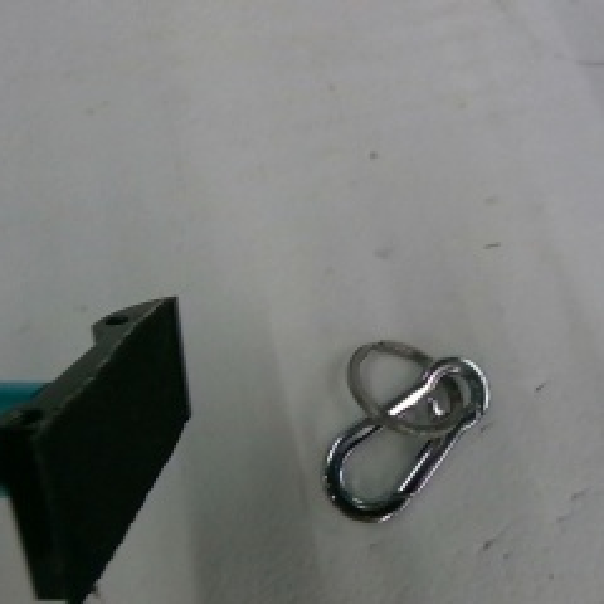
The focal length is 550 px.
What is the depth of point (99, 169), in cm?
15.2
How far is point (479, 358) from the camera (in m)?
0.147
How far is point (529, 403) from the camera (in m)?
0.145
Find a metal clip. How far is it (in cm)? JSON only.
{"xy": [466, 408], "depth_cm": 13.9}
